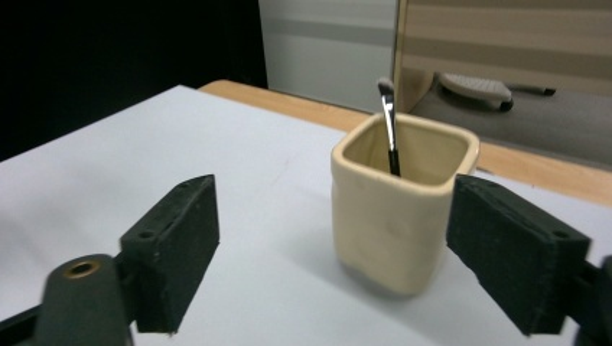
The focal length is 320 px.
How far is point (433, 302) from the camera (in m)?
0.231
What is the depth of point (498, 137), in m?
1.482
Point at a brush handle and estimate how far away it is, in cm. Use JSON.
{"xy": [394, 156], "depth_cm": 23.1}
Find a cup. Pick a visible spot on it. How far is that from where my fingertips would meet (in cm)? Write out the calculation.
Where the fingertips would meet: pixel (330, 191), depth ≈ 11.2 cm
Cup: pixel (390, 208), depth ≈ 18.5 cm
Forward = object depth - fingertip depth = 18.5 - 11.2 = 7.3 cm
Right of the fingertips ≈ 4.1 cm
Down from the fingertips ≈ 1.4 cm
Straight-line distance = sqrt(forward^2 + right^2 + down^2) = sqrt(7.3^2 + 4.1^2 + 1.4^2) = 8.5 cm
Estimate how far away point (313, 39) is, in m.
1.538
